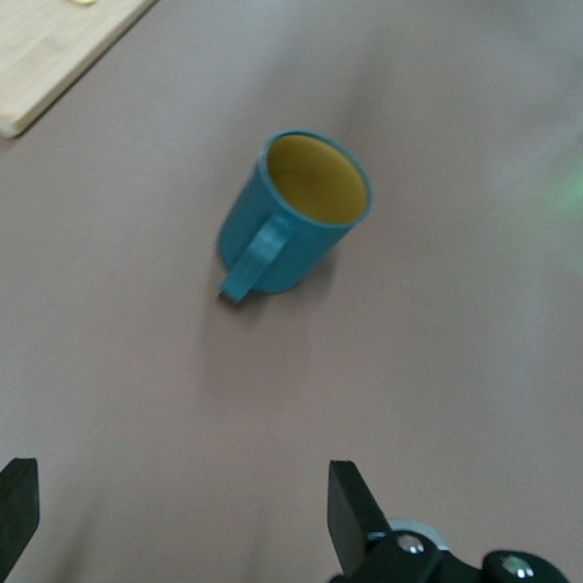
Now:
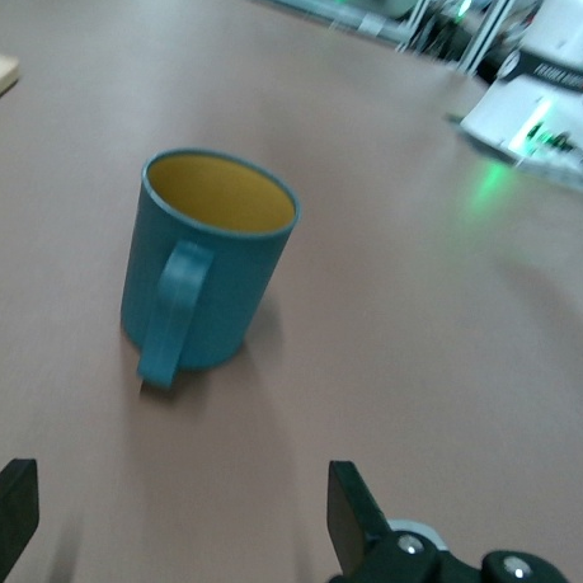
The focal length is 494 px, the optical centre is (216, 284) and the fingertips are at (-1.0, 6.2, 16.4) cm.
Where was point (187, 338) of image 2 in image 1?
[260, 276]
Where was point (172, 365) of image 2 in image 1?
[244, 290]
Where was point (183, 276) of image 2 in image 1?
[270, 241]
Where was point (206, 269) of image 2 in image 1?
[286, 240]
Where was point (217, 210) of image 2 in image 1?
[308, 192]
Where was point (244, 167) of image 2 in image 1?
[341, 154]
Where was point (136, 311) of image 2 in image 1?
[231, 243]
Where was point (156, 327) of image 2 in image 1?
[242, 266]
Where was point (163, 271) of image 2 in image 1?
[257, 233]
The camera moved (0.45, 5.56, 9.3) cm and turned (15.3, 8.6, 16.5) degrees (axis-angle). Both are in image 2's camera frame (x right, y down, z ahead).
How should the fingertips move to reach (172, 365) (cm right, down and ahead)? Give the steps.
Match in image 1: (244, 290)
Lens distortion: small
Corrected for the turn = (244, 290) rotated by (-15.3, -8.6, -16.5) degrees = (190, 426)
Disparity in y = 426 - 365 = 61 px
Pixels from centre = 426 - 284 = 142 px
Depth = (focal length × move down - pixels from centre × move ahead) / disparity = (494 × 5.56 - 142 × 9.3) / 61 = (2746.64 - 1320.6) / 61 = 1426.04 / 61 = 23.4 cm
Right of the camera = (x - centre x) × depth / focal length = (172 - 216) × 23.4 / 494 = -2.1 cm
Down from the camera = (y - centre y) × depth / focal length = (365 - 284) × 23.4 / 494 = 3.8 cm
From the fingertips = (right, down, depth) - fingertips = (-2.1, 3.8, 23.4) - (-1.0, 6.2, 16.4) = (-1.1, -2.4, 7.0) cm
Would the fingertips close on that exact spot? no
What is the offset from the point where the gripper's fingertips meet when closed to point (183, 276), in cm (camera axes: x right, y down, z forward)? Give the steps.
Match in image 1: (270, 241)
Lens distortion: small
Corrected for the turn = (270, 241) rotated by (-15.3, -8.6, -16.5) degrees = (201, 369)
Disparity in y = 369 - 276 = 93 px
Pixels from centre = 369 - 284 = 85 px
Depth = (focal length × move down - pixels from centre × move ahead) / disparity = (494 × 5.56 - 85 × 9.3) / 93 = (2746.64 - 790.5) / 93 = 1956.14 / 93 = 21.0 cm
Right of the camera = (x - centre x) × depth / focal length = (183 - 216) × 21.0 / 494 = -1.4 cm
Down from the camera = (y - centre y) × depth / focal length = (276 - 284) × 21.0 / 494 = -0.3 cm
From the fingertips = (right, down, depth) - fingertips = (-1.4, -0.3, 21.0) - (-1.0, 6.2, 16.4) = (-0.4, -6.5, 4.6) cm
Would the fingertips close on that exact spot? no
